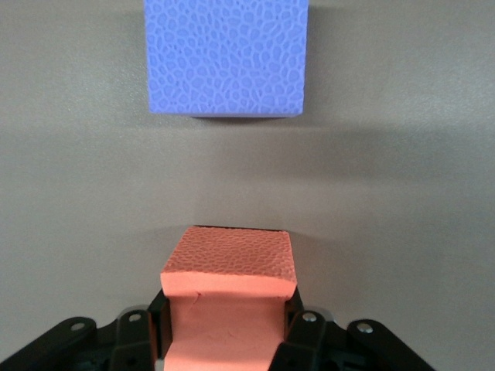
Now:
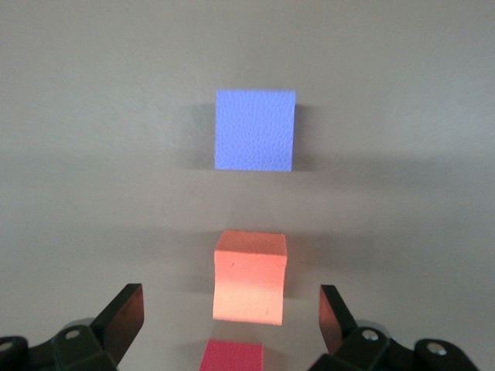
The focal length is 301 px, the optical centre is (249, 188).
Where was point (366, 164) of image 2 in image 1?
[428, 111]
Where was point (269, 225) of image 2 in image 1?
[263, 217]
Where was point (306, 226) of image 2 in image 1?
[324, 218]
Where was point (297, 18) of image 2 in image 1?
out of view
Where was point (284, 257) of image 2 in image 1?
[289, 281]
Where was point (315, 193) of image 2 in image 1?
[340, 163]
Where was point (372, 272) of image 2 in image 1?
[429, 289]
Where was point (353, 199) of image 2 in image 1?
[403, 171]
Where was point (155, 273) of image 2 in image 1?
[86, 294]
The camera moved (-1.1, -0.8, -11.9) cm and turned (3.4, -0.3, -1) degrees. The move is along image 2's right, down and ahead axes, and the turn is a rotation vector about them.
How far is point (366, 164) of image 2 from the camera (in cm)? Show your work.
Same point in image 1: (428, 111)
Lens distortion: small
Corrected for the turn = (428, 111) rotated by (-3.4, 0.3, 1) degrees = (429, 133)
Disparity in x = 429 - 366 = 63 px
Pixels from centre = 429 - 249 = 180 px
Depth = (focal length · move right - pixels from centre · move ahead) / disparity = (301 · (-1.1) - 180 · (-11.9)) / 63 = (-331.1 - (-2142)) / 63 = 1810.9 / 63 = 28.7 cm
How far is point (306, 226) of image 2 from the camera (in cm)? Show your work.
Same point in image 1: (324, 218)
Lens distortion: small
Corrected for the turn = (324, 218) rotated by (-3.4, 0.3, 1) degrees = (326, 238)
Disparity in x = 326 - 306 = 20 px
Pixels from centre = 326 - 249 = 77 px
Depth = (focal length · move right - pixels from centre · move ahead) / disparity = (301 · (-1.1) - 77 · (-11.9)) / 20 = (-331.1 - (-916.3)) / 20 = 585.2 / 20 = 29.3 cm
